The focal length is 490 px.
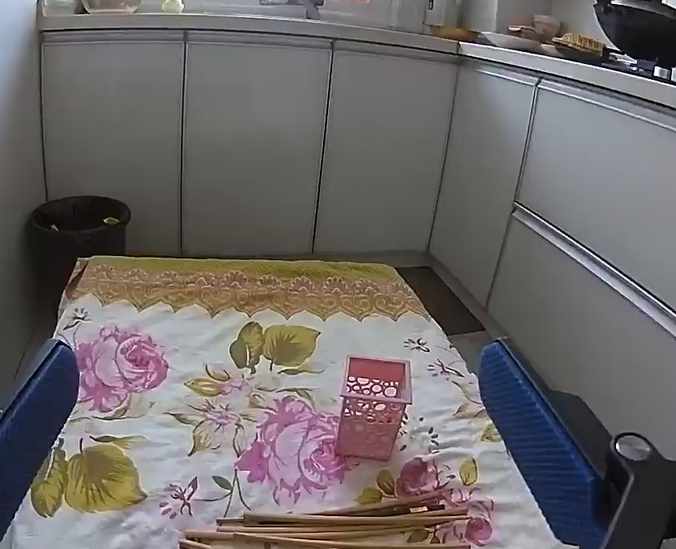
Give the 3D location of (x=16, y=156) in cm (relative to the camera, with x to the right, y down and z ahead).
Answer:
(-73.9, -25.5, 94.0)

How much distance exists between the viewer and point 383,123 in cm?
140.7

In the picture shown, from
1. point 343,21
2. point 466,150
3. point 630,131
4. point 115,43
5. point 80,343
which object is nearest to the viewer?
point 80,343

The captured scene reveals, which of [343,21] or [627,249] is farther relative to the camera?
[343,21]

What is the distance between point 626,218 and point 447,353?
1.502 feet

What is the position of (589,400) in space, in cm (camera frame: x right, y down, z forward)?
(55.1, 28.8, 95.8)

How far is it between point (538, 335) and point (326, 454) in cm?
75.8

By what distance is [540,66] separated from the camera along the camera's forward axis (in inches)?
39.85

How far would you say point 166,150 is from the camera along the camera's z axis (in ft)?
4.14

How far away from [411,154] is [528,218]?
47.3cm

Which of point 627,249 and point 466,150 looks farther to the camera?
point 466,150

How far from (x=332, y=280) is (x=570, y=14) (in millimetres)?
1429

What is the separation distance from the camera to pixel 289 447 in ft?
1.85

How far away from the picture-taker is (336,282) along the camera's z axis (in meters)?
0.92

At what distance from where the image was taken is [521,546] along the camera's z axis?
0.45m

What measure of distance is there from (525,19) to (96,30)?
1486 mm

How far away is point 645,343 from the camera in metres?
0.81

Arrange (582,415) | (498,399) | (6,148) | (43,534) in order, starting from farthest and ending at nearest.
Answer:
(6,148), (43,534), (498,399), (582,415)

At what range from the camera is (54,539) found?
1.224ft

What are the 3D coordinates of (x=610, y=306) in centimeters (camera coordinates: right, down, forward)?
(55.9, 8.0, 90.1)

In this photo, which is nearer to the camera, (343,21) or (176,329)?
(176,329)

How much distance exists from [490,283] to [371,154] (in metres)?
0.52

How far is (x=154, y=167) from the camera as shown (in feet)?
4.18
